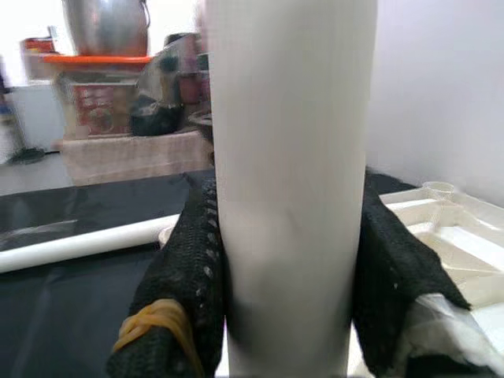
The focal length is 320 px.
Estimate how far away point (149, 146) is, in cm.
111.5
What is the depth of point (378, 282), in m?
0.062
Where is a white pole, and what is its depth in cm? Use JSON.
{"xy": [291, 61], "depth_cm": 5.5}
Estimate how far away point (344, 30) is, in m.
0.055
